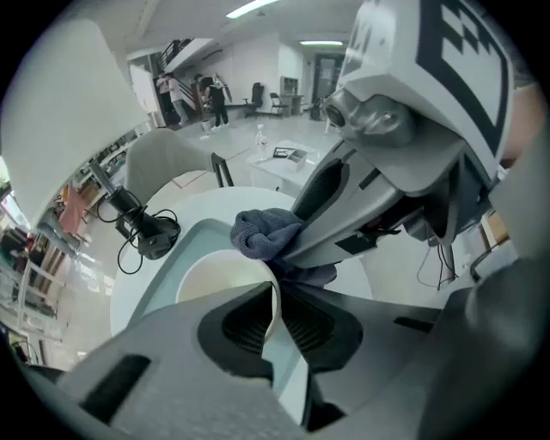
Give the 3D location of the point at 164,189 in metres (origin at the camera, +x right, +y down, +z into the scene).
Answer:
(-1.479, -0.398, 1.415)

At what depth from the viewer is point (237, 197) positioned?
0.285 meters

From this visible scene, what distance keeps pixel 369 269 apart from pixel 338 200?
1.116 meters

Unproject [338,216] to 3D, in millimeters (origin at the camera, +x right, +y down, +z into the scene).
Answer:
(34, -2, 65)

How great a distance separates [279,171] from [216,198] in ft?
1.881

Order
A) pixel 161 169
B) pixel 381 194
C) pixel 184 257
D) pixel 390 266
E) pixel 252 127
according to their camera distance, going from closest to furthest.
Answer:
1. pixel 381 194
2. pixel 184 257
3. pixel 161 169
4. pixel 390 266
5. pixel 252 127

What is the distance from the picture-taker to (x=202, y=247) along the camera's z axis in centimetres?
21.0

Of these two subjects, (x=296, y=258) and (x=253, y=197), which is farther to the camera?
(x=253, y=197)

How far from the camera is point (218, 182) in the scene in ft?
2.117

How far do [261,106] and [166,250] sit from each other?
485.1 cm

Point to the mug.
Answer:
[218,278]

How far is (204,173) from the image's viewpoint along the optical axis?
1.555 meters

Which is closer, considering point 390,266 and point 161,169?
point 161,169

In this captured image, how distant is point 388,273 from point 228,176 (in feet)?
4.284

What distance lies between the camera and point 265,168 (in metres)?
0.798

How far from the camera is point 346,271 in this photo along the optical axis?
17.9cm

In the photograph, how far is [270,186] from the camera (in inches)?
35.60

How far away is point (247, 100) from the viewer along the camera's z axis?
3.227 meters
